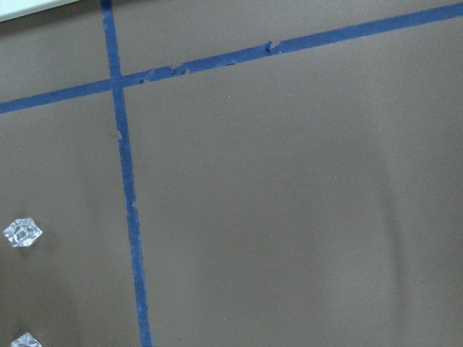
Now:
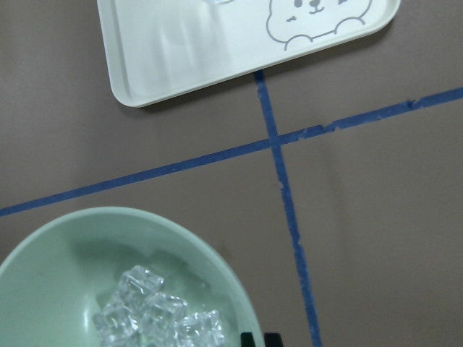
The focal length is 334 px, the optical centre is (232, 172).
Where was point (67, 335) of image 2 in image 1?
out of view
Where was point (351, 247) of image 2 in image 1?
[190, 213]
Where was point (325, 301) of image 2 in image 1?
[155, 275]
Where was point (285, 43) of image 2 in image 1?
out of view
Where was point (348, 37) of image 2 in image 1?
out of view
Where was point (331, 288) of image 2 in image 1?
[164, 260]
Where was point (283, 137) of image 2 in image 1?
[127, 78]
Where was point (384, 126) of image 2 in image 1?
[239, 72]
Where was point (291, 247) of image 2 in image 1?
[124, 210]
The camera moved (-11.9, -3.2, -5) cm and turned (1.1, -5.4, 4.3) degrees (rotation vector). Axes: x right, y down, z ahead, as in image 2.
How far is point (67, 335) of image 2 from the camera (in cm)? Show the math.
In image 1: out of view, so can't triangulate
Depth ≈ 19.5 cm
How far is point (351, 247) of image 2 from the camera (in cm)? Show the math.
In image 1: (190, 213)
Lens distortion: small
Without the rotation = (190, 213) rotated by (-1.1, 5.4, -4.3) degrees = (225, 221)
Shift in x = 225 - 351 = -126 px
Pixels from centre = 225 - 232 = -7 px
Depth = (focal length × move right - pixels from centre × move ahead) / shift = (334 × (-11.9) - (-7) × (-5)) / (-126) = (-3974.6 - 35) / (-126) = -4009.6 / (-126) = 31.8 cm
